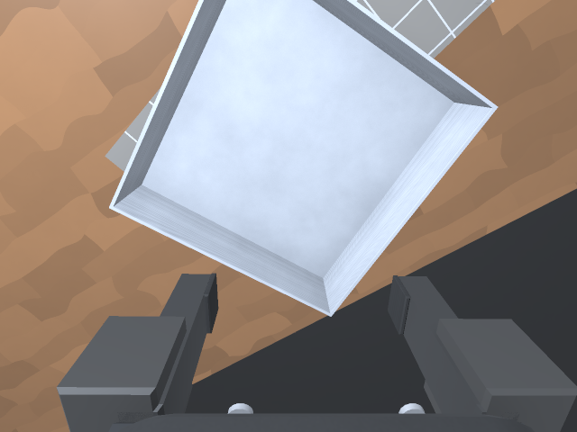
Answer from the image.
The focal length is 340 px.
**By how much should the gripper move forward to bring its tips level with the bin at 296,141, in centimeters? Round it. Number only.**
32

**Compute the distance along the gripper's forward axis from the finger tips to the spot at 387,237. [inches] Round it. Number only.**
10

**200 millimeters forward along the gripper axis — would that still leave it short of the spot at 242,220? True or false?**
true

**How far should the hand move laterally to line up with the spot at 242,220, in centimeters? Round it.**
left by 6

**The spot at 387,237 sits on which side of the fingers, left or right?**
right

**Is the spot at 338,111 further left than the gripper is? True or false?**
false

